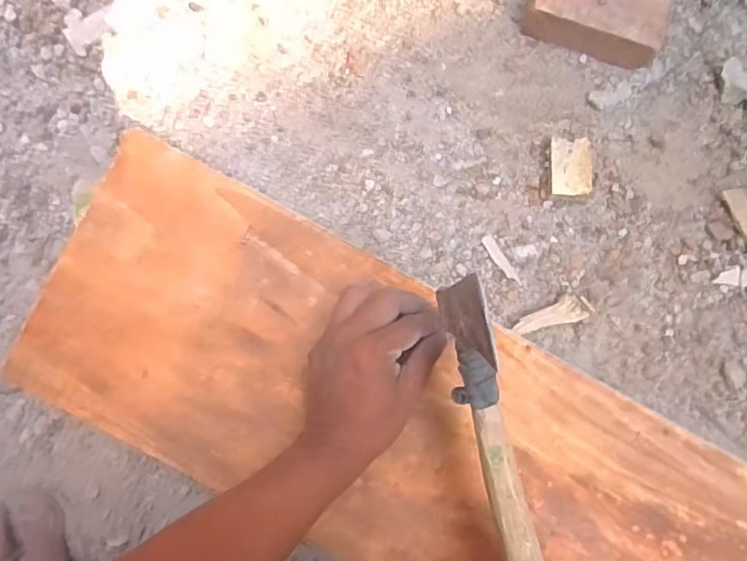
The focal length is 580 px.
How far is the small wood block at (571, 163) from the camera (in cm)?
55.0
